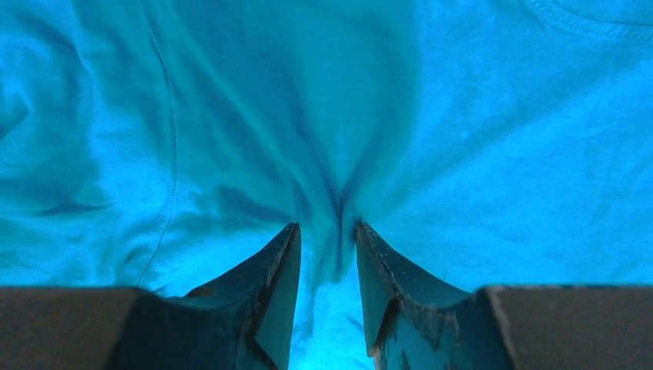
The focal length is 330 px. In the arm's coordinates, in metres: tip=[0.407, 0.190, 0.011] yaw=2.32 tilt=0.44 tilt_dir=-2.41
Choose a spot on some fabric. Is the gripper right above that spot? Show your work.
Fabric: at (212, 121)
Spot straight below the gripper: (327, 226)
Gap right in the image ≈ -0.044 m
Gap up in the image ≈ 0.049 m
Image right, in the arm's axes = (cos(yaw), sin(yaw)) = (cos(2.32), sin(2.32)) = (-0.681, 0.732)
Image up, in the arm's axes = (-sin(yaw), cos(yaw)) = (-0.732, -0.681)
Move = gap right · image right + gap up · image up = -0.044 · (-0.681, 0.732) + 0.049 · (-0.732, -0.681) = (-0.006, -0.066) m
New position = tip + move = (0.407, 0.190) + (-0.006, -0.066) = (0.401, 0.124) m
Length of the move = √((-0.006)² + (-0.066)²) = 0.066 m
Lined up (within 0.02 m)? 0.066 ≥ 0.02, so no
